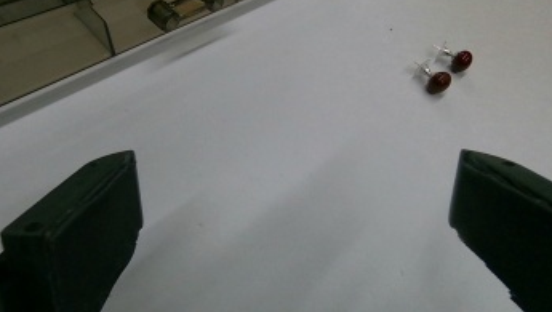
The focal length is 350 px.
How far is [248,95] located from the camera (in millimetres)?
155

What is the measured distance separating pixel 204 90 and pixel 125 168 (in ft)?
0.27

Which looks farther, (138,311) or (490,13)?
(490,13)

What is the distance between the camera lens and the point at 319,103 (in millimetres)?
160

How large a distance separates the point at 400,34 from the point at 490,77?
0.05 meters

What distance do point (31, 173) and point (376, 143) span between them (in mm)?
136

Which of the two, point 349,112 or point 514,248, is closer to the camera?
point 514,248

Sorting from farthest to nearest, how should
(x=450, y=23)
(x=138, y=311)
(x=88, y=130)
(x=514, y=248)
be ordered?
1. (x=450, y=23)
2. (x=88, y=130)
3. (x=138, y=311)
4. (x=514, y=248)

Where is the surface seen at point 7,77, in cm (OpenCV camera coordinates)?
(-9.8, -2.9, 12.0)

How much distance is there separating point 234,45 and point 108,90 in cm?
6.3

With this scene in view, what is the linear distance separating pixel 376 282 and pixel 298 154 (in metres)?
0.06

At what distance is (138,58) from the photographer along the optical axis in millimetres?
155

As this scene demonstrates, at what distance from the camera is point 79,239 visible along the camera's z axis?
61 mm

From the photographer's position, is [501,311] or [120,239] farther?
[501,311]

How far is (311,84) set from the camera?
0.17m

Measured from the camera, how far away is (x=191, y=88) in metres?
0.15

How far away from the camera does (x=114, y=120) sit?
0.14 metres

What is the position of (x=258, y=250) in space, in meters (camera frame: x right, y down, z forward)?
(-0.006, 0.032, 0.120)

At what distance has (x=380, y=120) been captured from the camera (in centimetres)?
16.1

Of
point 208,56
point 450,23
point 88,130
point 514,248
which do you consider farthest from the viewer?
point 450,23

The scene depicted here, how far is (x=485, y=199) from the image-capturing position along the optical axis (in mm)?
80

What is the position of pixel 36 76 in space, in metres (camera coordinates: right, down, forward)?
(-0.092, -0.031, 0.128)

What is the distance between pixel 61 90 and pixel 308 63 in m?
0.11
